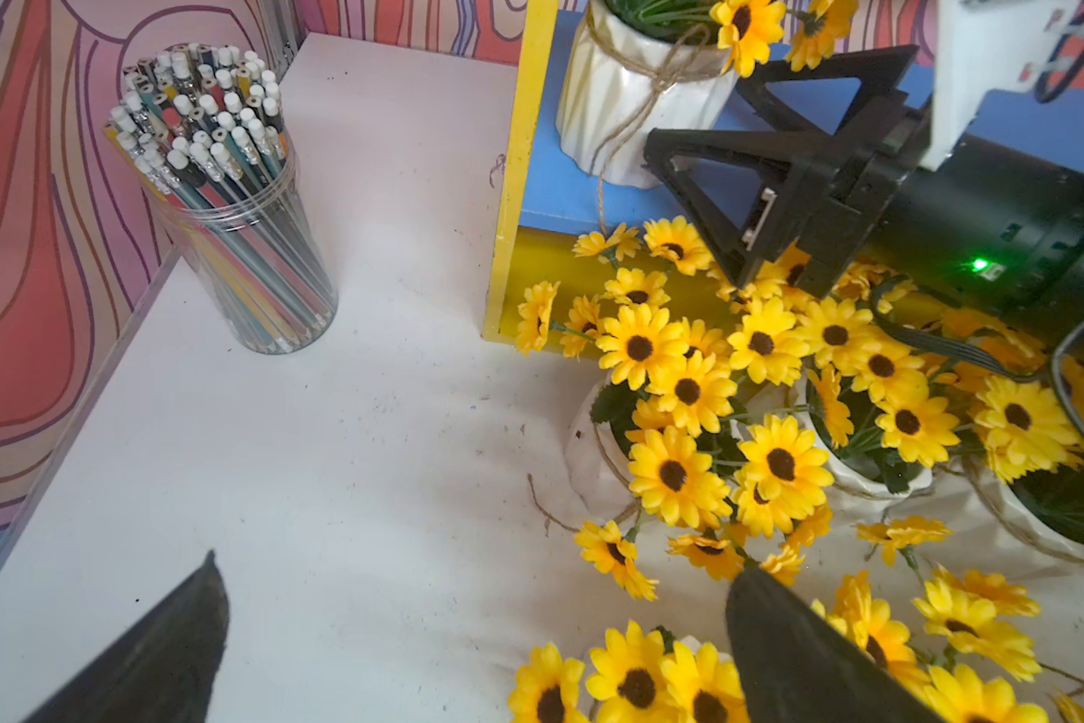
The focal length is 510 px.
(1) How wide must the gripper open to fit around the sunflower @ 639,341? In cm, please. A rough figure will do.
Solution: Around 4 centimeters.
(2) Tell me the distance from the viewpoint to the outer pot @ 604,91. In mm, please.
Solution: Around 261 millimeters.
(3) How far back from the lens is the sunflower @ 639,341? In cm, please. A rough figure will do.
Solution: Around 23 centimeters.
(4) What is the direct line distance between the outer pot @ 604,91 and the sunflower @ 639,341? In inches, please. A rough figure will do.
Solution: Around 5 inches.
